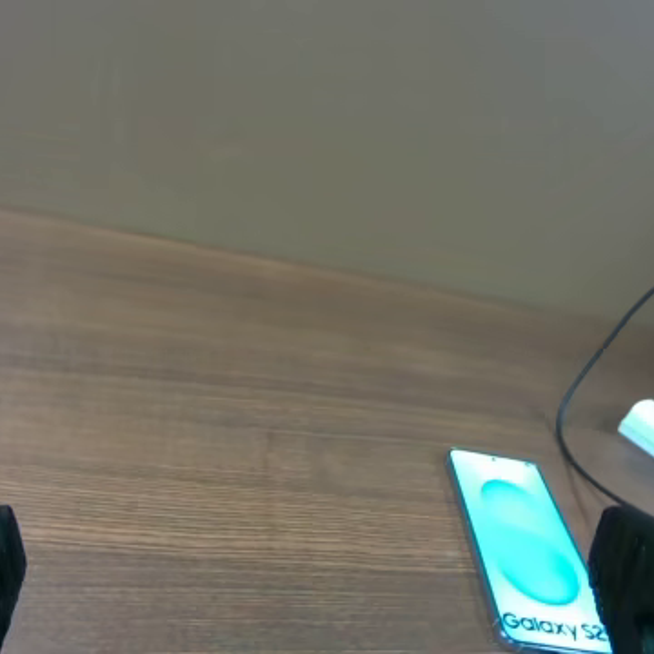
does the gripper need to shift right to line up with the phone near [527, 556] Yes
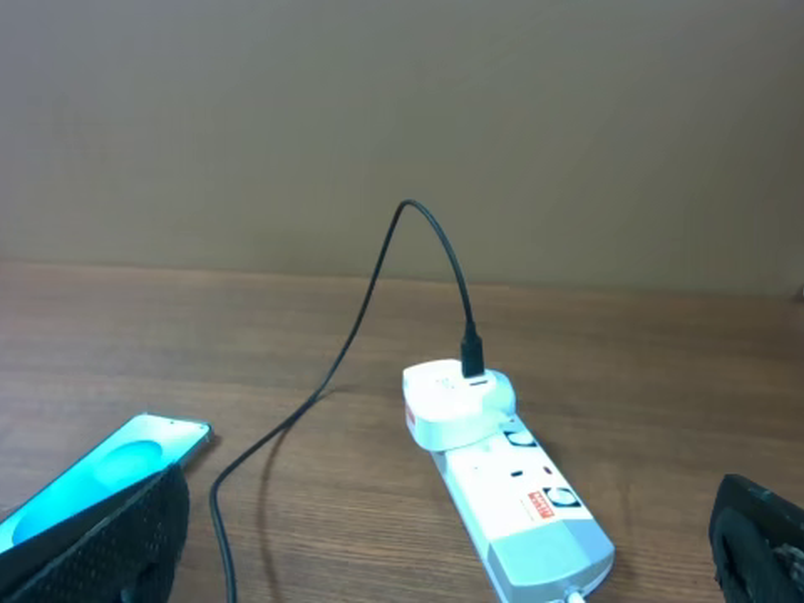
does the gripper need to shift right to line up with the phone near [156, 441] No
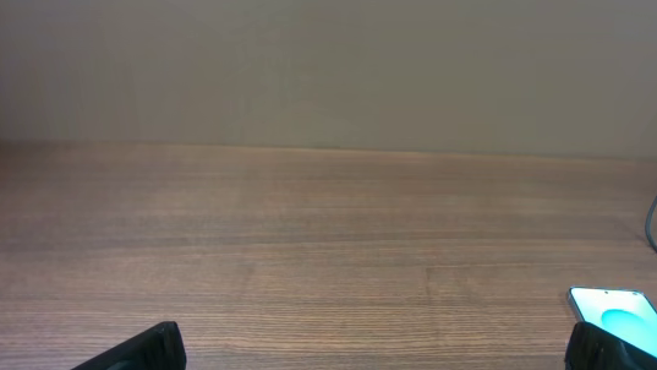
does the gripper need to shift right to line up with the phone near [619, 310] Yes
